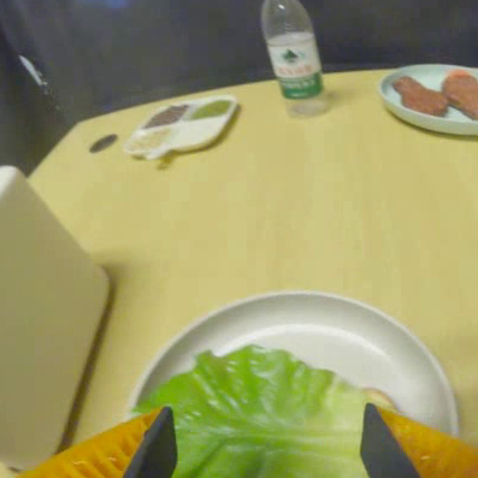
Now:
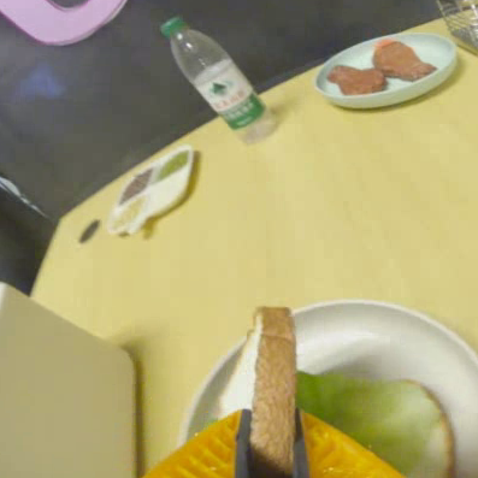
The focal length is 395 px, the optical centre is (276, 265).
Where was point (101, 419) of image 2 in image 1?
[58, 337]
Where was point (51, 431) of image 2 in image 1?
[7, 337]
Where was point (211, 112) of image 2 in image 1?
[270, 74]
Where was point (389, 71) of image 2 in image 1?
[454, 101]
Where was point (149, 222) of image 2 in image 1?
[170, 154]
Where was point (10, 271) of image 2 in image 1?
[10, 157]
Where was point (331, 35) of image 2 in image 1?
[413, 47]
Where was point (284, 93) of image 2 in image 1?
[346, 82]
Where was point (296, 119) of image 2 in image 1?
[347, 111]
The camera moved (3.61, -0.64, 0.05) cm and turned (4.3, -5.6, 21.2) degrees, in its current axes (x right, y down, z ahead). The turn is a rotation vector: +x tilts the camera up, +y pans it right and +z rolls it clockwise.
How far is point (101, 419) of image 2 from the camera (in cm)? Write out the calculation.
Match in image 1: (58, 337)
Lens distortion: too large to triangulate
Estimated depth ≈ 27.4 cm
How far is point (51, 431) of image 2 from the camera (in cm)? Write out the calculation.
Match in image 1: (7, 337)
Lens distortion: too large to triangulate
Estimated depth ≈ 22.6 cm
